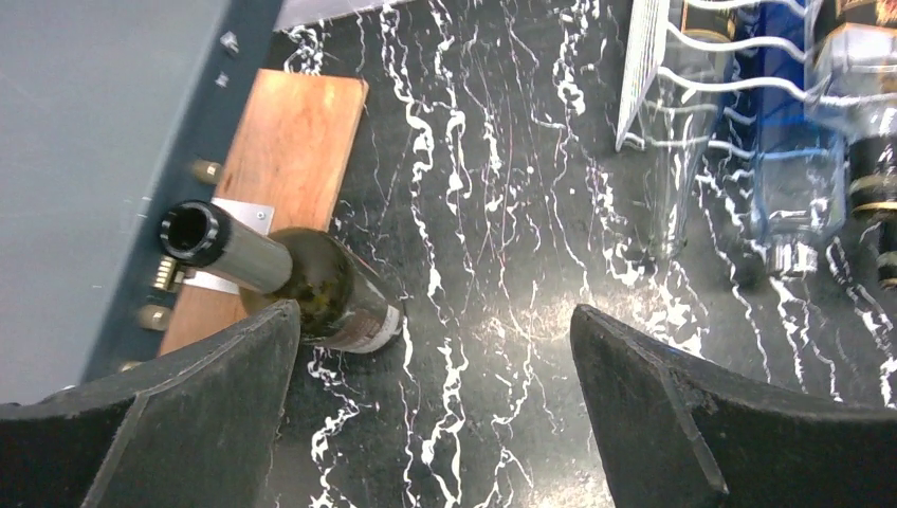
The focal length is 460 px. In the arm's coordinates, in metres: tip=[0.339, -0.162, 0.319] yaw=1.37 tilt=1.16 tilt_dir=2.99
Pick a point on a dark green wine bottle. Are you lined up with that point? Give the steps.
Dark green wine bottle: at (317, 291)
Where the gripper would land if it went straight down: (476, 365)
Gap right in the picture ≈ -0.084 m
Gap up in the picture ≈ 0.033 m
Picture right, in the arm's axes = (cos(yaw), sin(yaw)) = (cos(1.37), sin(1.37)) = (0.199, 0.980)
Picture up, in the arm's axes = (-sin(yaw), cos(yaw)) = (-0.980, 0.199)
Move = gap right × picture right + gap up × picture up = -0.084 × (0.199, 0.980) + 0.033 × (-0.980, 0.199) = (-0.049, -0.076) m
New position = tip + move = (0.339, -0.162) + (-0.049, -0.076) = (0.290, -0.238) m
Distance to move = √((-0.049)² + (-0.076)²) = 0.090 m
Lined up (within 0.02 m)? 0.090 ≥ 0.02, so no
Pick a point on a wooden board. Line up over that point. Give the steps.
Wooden board: at (286, 160)
Where the gripper would land if it went straight down: (476, 365)
Gap right in the picture ≈ -0.207 m
Gap up in the picture ≈ 0.223 m
Picture right, in the arm's axes = (cos(yaw), sin(yaw)) = (cos(1.37), sin(1.37)) = (0.199, 0.980)
Picture up, in the arm's axes = (-sin(yaw), cos(yaw)) = (-0.980, 0.199)
Move = gap right × picture right + gap up × picture up = -0.207 × (0.199, 0.980) + 0.223 × (-0.980, 0.199) = (-0.260, -0.158) m
New position = tip + move = (0.339, -0.162) + (-0.260, -0.158) = (0.079, -0.320) m
Distance to move = √((-0.260)² + (-0.158)²) = 0.304 m
Already lined up (within 0.02 m)? 0.304 ≥ 0.02, so no
